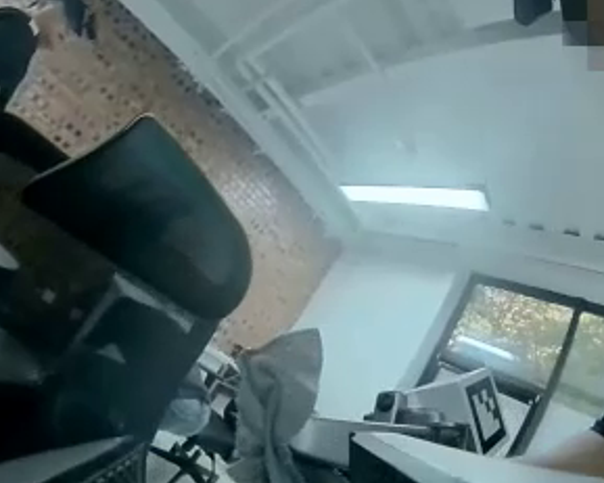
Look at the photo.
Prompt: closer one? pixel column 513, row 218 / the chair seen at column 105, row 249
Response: chair seen at column 105, row 249

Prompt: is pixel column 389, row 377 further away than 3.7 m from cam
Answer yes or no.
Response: no

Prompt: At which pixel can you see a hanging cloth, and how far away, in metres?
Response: column 283, row 438, 0.15 m

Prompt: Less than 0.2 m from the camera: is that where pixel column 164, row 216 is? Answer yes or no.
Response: no

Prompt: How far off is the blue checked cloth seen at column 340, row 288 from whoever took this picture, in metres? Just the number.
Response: not visible

